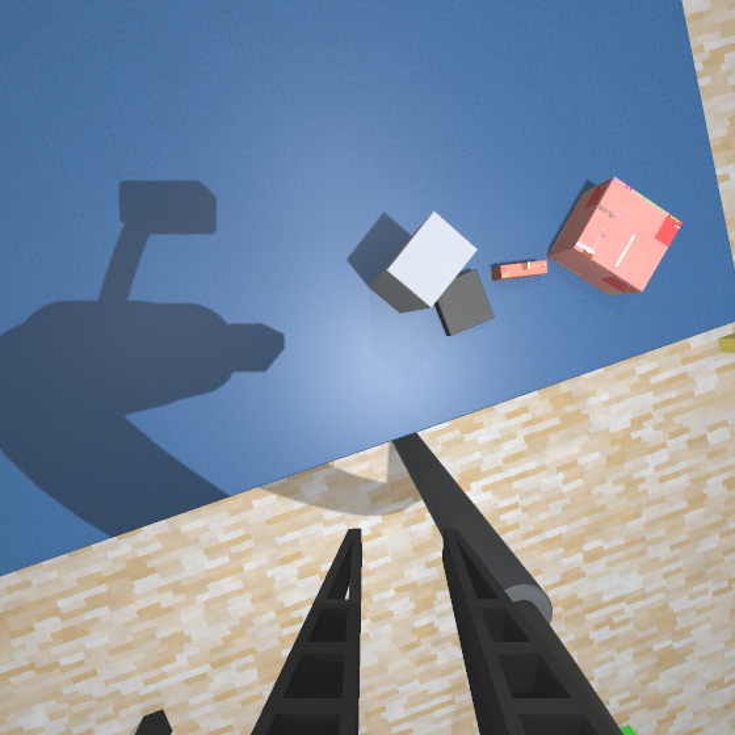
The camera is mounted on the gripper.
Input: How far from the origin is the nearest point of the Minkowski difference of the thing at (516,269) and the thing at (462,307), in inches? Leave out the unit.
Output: 0.8
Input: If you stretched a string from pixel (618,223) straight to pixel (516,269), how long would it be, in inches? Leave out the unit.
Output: 4.7
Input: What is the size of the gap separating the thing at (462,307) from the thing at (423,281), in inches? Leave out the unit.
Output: 0.3
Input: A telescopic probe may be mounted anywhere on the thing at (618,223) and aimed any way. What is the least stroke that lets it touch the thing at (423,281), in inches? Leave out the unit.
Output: 5.9
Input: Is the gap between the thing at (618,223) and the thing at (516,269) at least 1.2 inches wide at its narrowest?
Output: no
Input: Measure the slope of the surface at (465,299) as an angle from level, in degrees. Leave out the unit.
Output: 0
